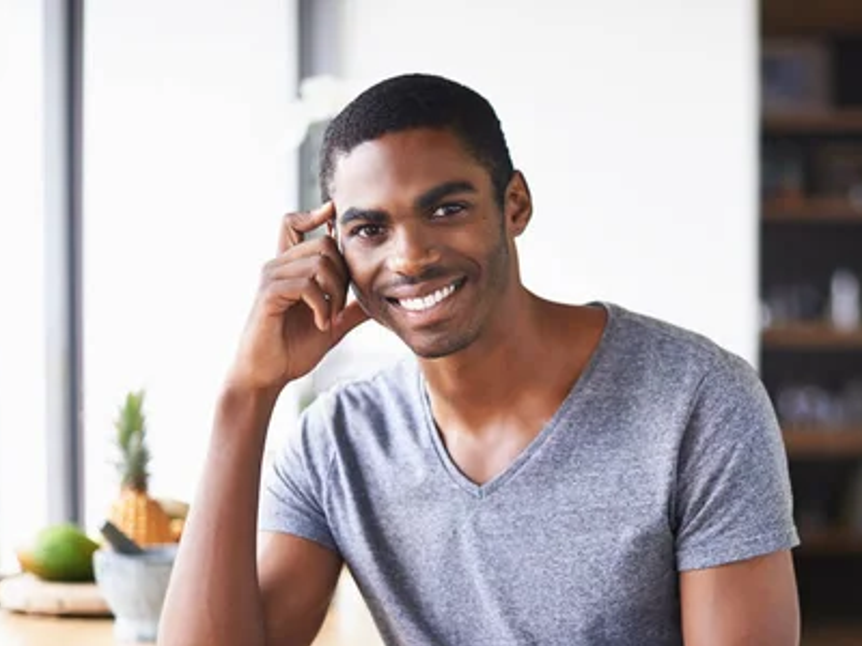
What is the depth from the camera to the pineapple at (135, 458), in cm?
241.8
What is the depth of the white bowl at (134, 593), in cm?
218.2
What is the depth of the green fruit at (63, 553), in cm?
248.2
